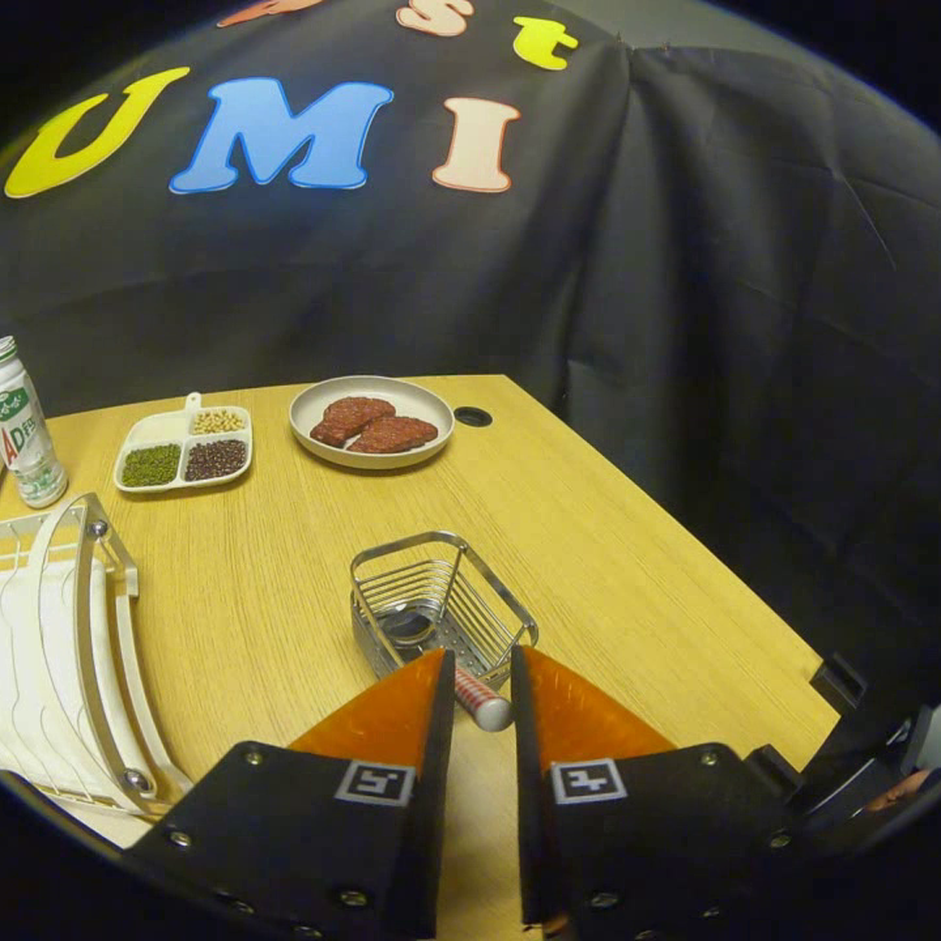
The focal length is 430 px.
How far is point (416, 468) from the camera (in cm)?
48.0
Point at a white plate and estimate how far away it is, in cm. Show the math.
Pixel: (417, 403)
Endpoints: (290, 422), (454, 422)
Apparent size = 454 - 290 = 164 px
Physical size ~ 20.8 cm
Distance from the camera = focal length * physical size / apparent size = 430 * 20.8 / 164 = 54.5 cm
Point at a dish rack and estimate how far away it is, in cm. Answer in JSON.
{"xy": [394, 616], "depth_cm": 25.7}
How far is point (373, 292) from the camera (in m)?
0.68
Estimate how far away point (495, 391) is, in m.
0.74
